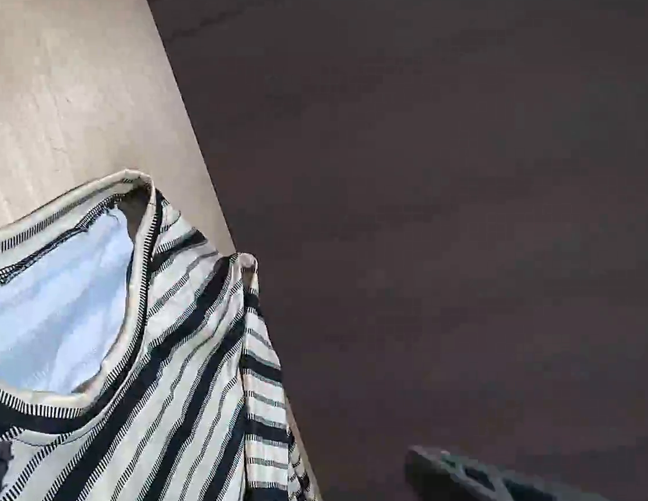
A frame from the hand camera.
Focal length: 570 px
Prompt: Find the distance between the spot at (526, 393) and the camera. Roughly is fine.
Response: 1.17 meters

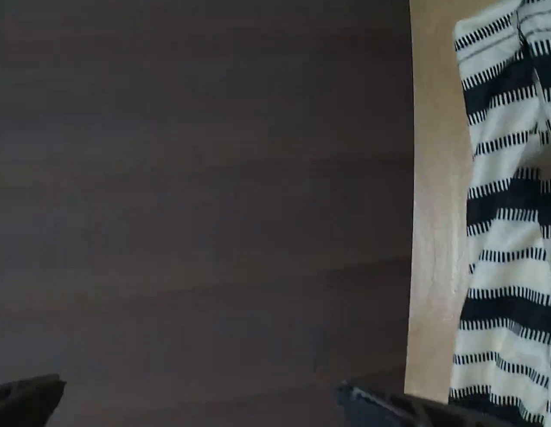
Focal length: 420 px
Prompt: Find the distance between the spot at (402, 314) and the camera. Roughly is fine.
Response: 0.93 meters

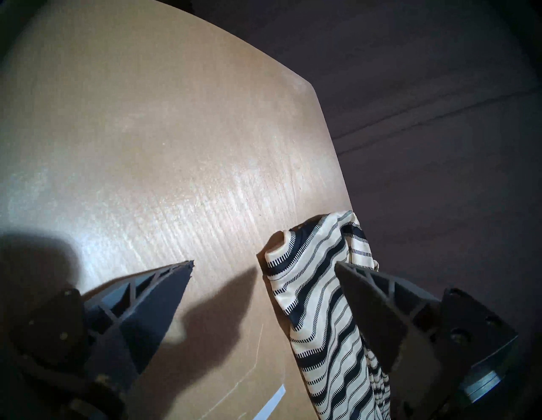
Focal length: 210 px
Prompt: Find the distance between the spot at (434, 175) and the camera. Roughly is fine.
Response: 0.72 meters

